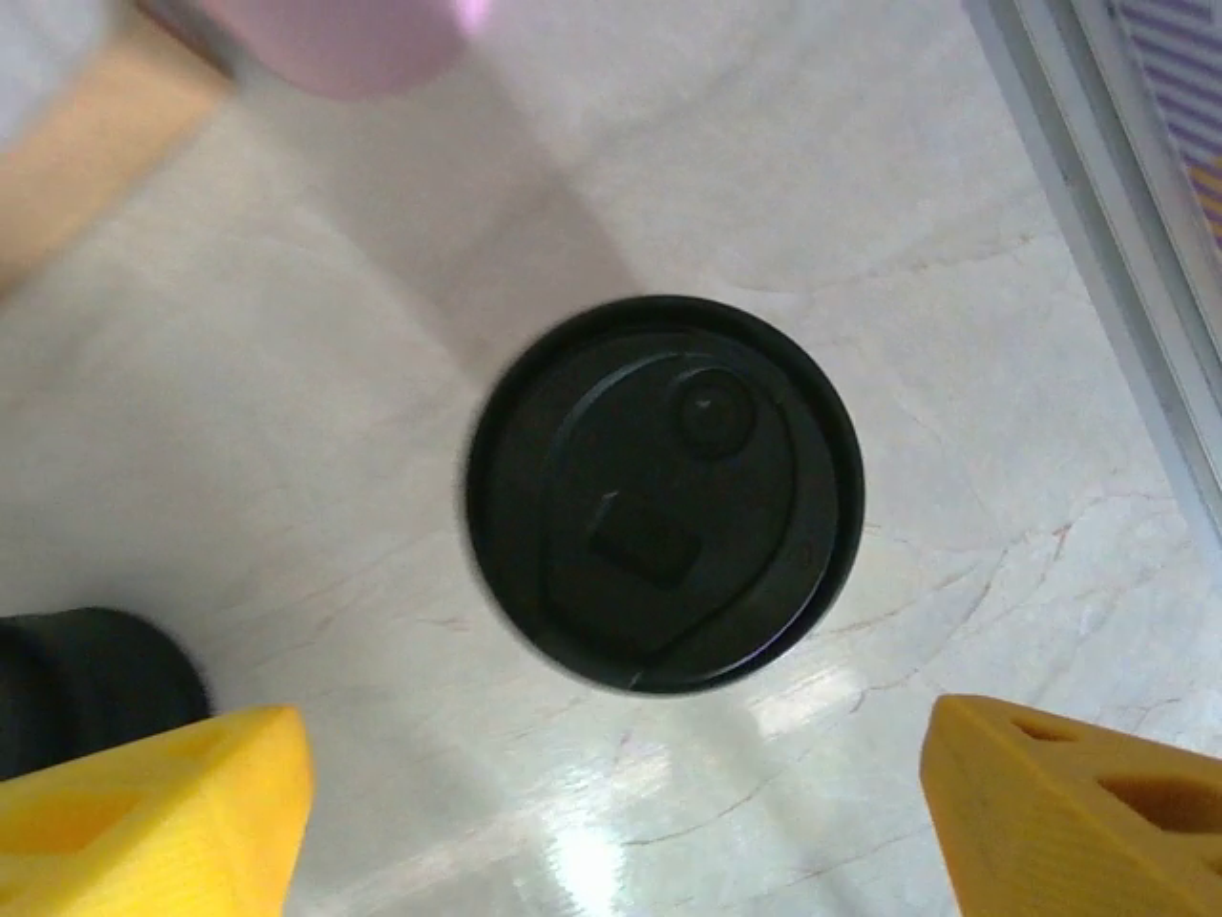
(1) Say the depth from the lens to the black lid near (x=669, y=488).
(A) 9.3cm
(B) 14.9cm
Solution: (B)
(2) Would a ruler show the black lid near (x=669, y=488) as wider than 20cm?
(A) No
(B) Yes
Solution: (A)
